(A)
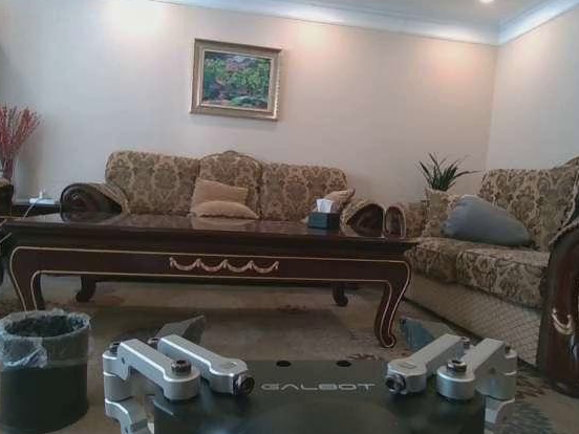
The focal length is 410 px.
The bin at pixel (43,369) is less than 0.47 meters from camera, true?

No.

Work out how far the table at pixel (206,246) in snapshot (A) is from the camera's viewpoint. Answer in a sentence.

The distance between the lens and the table at pixel (206,246) in snapshot (A) is 1.70 meters.

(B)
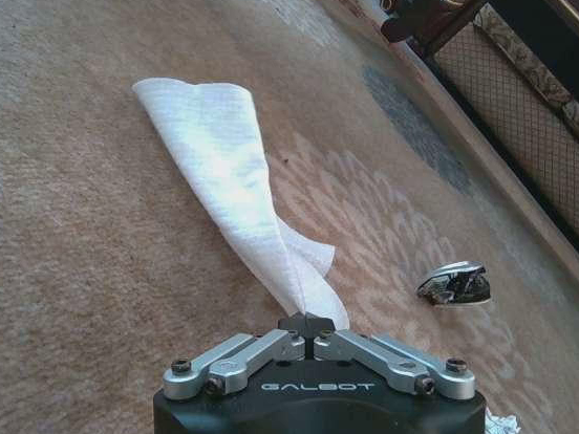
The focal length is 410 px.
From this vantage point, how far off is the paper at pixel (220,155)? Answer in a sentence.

Measured from the camera, the paper at pixel (220,155) is 0.26 meters away.

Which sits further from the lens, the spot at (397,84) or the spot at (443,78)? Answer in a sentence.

Between the spot at (443,78) and the spot at (397,84), the one lying at greater depth is the spot at (443,78).

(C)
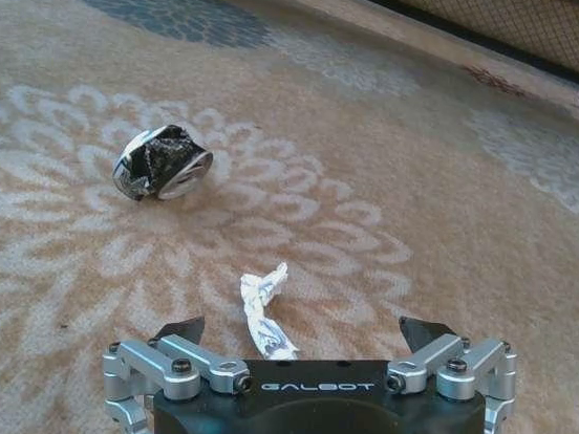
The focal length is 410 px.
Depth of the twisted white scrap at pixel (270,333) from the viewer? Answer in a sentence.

From the lens, the twisted white scrap at pixel (270,333) is about 0.24 meters away.

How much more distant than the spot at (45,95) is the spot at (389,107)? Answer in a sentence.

With the spot at (45,95) set to zero depth, the spot at (389,107) sits at 0.30 meters.

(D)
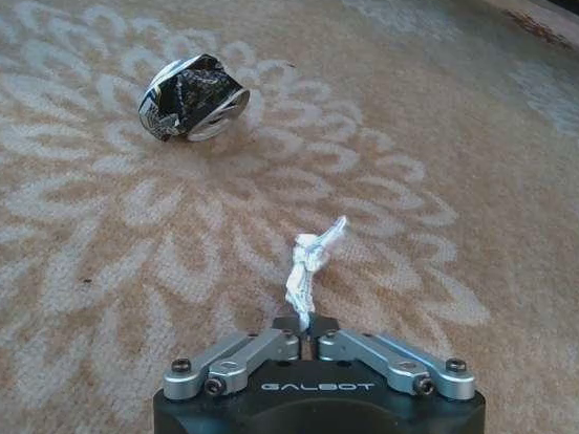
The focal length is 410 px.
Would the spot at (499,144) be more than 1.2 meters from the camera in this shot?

No.

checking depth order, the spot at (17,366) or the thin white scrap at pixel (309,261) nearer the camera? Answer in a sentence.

Of the spot at (17,366) and the thin white scrap at pixel (309,261), the shallower in depth is the spot at (17,366).

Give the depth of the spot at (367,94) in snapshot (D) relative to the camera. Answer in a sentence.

From the lens, the spot at (367,94) in snapshot (D) is about 0.46 meters away.

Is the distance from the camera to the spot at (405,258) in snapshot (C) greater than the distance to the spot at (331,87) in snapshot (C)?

No.

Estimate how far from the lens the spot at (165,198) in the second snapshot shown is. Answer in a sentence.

The range from the camera to the spot at (165,198) in the second snapshot shown is 0.24 meters.

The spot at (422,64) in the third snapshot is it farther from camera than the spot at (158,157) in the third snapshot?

Yes.

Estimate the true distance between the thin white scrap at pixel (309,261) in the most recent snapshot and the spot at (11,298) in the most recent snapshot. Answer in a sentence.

The distance from the thin white scrap at pixel (309,261) in the most recent snapshot to the spot at (11,298) in the most recent snapshot is 0.15 meters.

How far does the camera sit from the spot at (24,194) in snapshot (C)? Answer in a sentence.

The camera depth at the spot at (24,194) in snapshot (C) is 0.30 meters.

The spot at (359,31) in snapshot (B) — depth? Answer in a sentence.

Looking through the camera, the spot at (359,31) in snapshot (B) is about 1.16 meters away.

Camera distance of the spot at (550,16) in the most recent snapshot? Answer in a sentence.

Looking through the camera, the spot at (550,16) in the most recent snapshot is about 1.30 meters away.

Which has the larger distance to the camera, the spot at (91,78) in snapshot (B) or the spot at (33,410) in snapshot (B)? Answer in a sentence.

Between the spot at (91,78) in snapshot (B) and the spot at (33,410) in snapshot (B), the more distant from the lens is the spot at (91,78) in snapshot (B).

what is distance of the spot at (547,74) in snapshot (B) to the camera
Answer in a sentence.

The distance between the lens and the spot at (547,74) in snapshot (B) is 1.60 meters.

